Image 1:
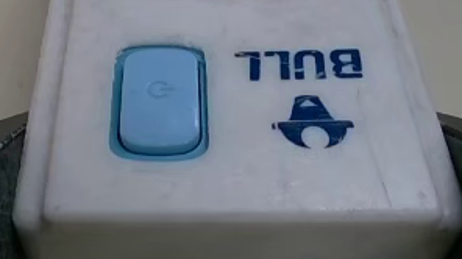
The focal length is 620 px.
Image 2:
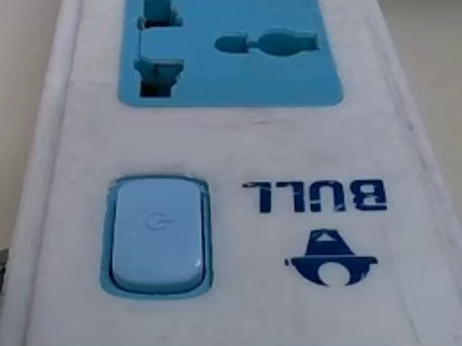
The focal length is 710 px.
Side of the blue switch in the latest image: left.
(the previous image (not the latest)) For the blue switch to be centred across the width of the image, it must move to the right.
